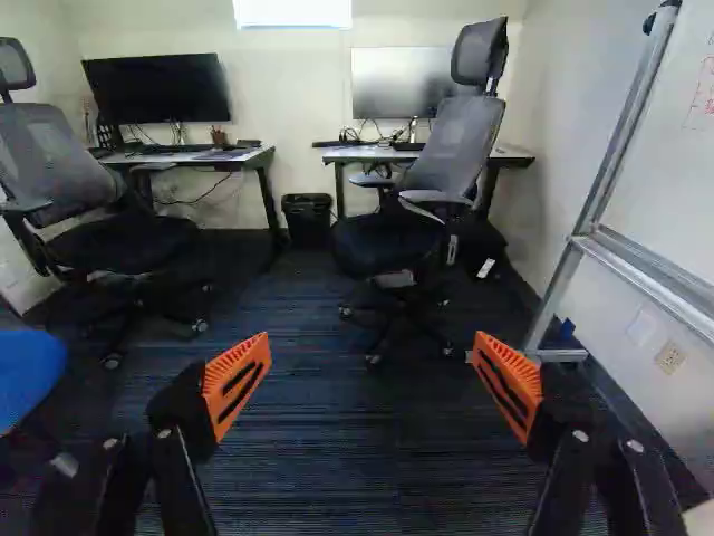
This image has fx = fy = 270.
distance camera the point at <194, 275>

It's about 182.2 cm away.

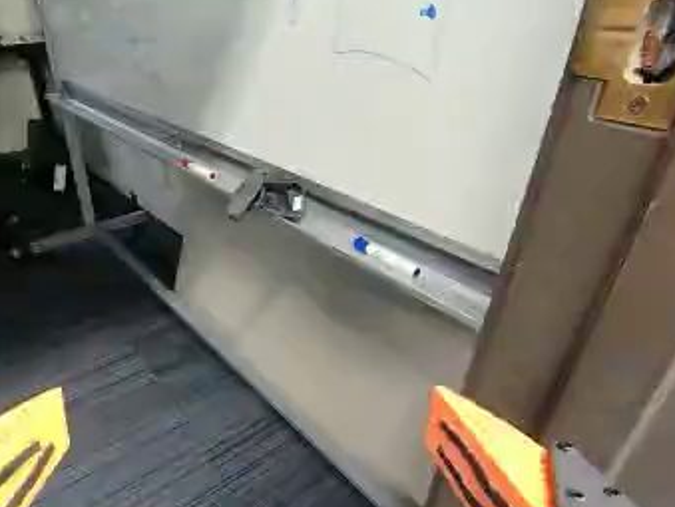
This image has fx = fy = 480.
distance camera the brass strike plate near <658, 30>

It's about 21.8 cm away.

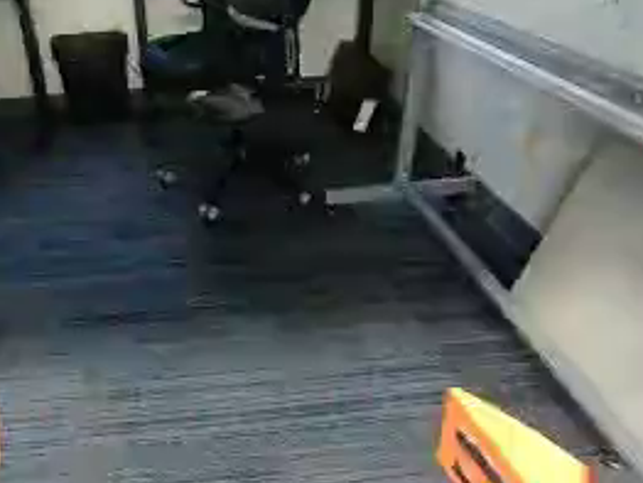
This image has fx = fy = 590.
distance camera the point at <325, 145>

It's about 272.1 cm away.

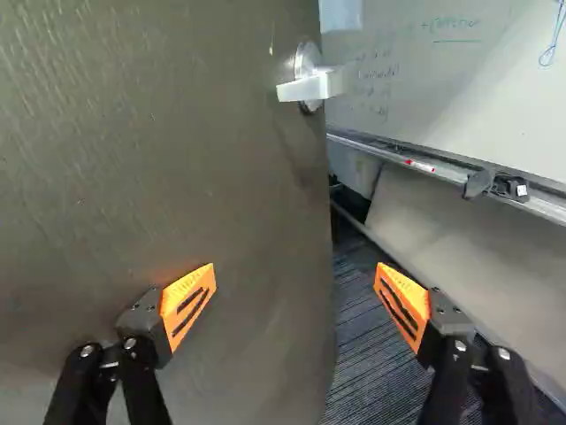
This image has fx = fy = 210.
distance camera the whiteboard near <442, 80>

It's about 64.3 cm away.

